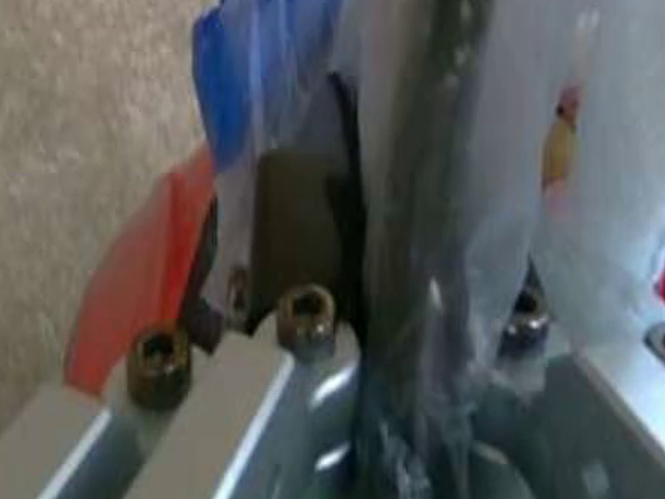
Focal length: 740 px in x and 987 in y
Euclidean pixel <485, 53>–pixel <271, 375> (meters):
0.037
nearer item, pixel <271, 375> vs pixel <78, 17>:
pixel <271, 375>
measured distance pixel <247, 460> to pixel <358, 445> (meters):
0.024
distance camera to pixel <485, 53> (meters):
0.088
